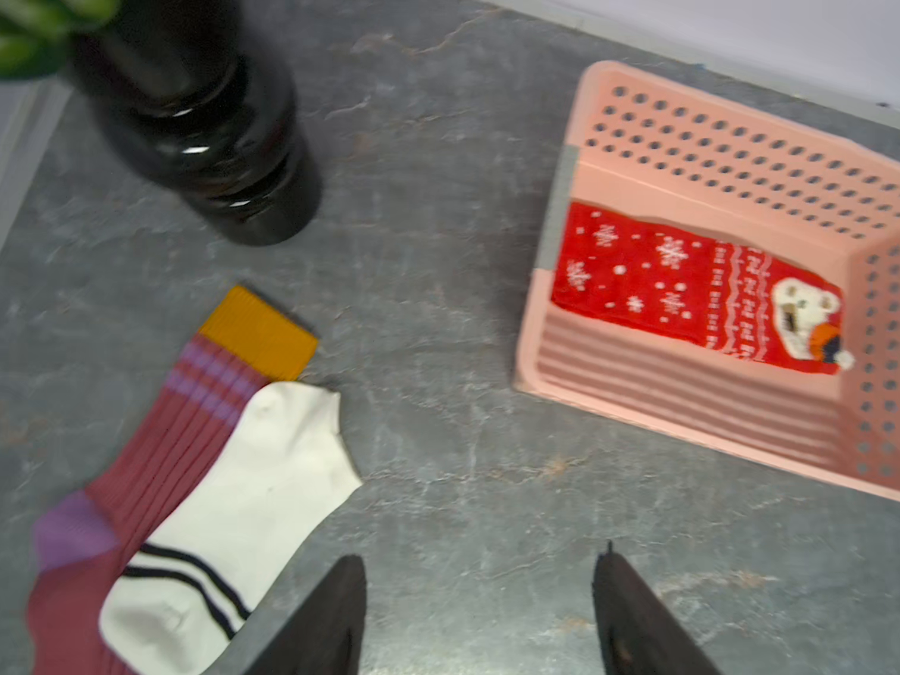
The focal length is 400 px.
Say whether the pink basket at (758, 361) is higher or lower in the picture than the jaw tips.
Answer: In the picture, the pink basket at (758, 361) appears higher than the jaw tips.
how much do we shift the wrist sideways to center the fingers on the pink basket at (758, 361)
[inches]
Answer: Estimate: 8.6 in right.
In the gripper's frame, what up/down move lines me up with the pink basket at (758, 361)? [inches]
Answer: Go 2.2 in down.
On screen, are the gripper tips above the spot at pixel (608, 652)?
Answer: Yes.
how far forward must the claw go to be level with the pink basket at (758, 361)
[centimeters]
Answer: It's 20.7 cm.
